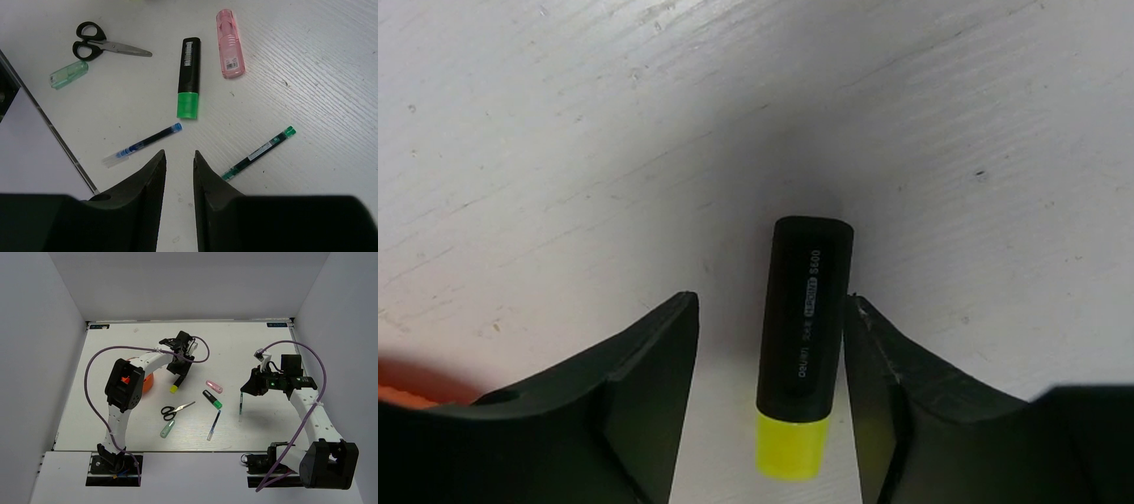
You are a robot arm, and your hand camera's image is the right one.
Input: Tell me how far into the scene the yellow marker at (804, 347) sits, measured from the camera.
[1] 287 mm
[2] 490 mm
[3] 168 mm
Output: [3] 168 mm
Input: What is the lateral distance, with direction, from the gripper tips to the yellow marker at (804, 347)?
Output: Right 11 mm
